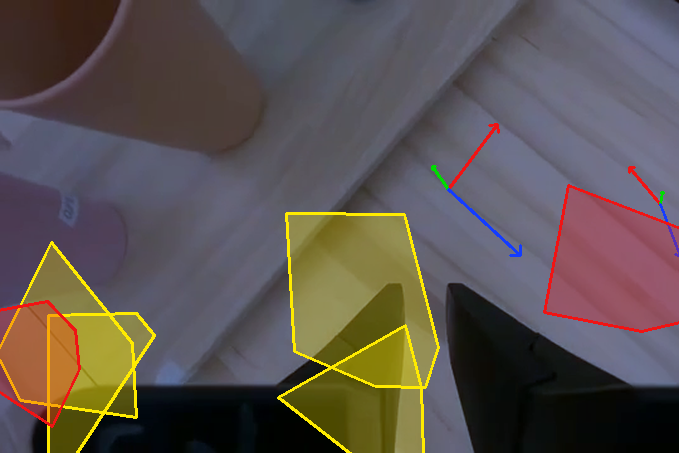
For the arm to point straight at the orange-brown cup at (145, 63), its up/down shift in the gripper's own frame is 61mm up.
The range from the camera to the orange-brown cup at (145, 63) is 142mm.
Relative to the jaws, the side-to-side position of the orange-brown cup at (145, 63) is 98mm to the left.
